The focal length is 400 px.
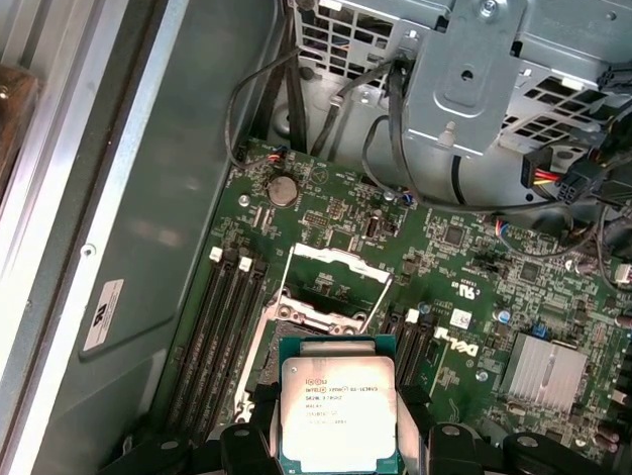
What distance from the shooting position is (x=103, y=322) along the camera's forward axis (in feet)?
0.558

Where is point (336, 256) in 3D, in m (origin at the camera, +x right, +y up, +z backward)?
(0.014, -0.013, -0.278)

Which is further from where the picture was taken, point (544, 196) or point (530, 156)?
point (544, 196)

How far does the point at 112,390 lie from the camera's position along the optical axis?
0.214 metres

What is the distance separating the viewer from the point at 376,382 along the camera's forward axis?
0.143 meters

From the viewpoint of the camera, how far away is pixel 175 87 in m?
0.162

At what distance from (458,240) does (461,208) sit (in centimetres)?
2.2

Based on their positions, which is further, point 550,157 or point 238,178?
point 238,178

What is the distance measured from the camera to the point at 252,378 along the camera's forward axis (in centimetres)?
27.5

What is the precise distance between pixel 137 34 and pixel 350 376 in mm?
138

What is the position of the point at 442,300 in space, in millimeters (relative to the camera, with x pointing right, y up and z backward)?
(88, -44, -277)

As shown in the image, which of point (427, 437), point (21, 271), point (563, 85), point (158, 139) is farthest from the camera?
point (21, 271)

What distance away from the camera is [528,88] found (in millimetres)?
222

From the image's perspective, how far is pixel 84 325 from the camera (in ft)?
0.505

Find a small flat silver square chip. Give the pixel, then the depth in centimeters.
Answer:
(338, 409), 14.2 centimeters

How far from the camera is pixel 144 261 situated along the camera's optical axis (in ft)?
0.630

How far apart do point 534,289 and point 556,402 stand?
7.7cm

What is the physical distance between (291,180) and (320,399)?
165 millimetres
